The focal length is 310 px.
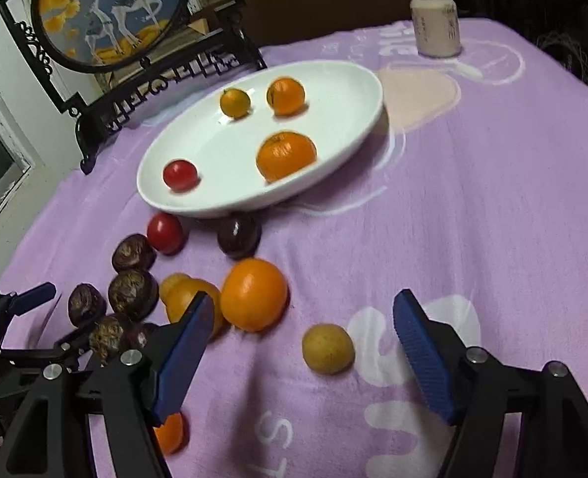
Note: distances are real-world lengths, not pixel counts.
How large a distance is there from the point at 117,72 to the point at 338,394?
162.4 centimetres

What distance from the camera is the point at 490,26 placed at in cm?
34.1

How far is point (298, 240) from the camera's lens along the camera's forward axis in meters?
0.201

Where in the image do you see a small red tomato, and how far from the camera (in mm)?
(180, 175), 257 mm

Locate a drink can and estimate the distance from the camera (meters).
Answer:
[435, 23], 0.282 meters

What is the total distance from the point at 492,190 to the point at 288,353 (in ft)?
0.530

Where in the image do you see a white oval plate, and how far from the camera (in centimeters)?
(350,91), 28.4 centimeters

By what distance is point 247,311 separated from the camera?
0.155m

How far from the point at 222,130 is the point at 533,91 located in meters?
0.352

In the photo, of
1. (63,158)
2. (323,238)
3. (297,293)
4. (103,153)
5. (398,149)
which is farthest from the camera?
(63,158)

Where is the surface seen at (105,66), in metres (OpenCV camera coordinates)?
(-0.339, -0.297, 0.399)

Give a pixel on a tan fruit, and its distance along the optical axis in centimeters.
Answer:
(328, 348), 13.2 centimeters

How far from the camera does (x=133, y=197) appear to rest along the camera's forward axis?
31.6 centimetres

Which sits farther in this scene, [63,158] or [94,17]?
[63,158]

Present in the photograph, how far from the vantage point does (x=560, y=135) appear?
16.8 cm

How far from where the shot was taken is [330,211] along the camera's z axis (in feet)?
0.691

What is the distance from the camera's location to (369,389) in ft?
0.424

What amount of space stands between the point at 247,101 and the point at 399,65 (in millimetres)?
202

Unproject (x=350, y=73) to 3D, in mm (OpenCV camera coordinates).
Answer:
(60, -176, 286)

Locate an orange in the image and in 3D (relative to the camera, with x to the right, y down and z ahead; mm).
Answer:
(253, 294), at (-21, 29, 156)

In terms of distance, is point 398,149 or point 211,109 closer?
point 398,149

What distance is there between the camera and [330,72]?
30.9cm
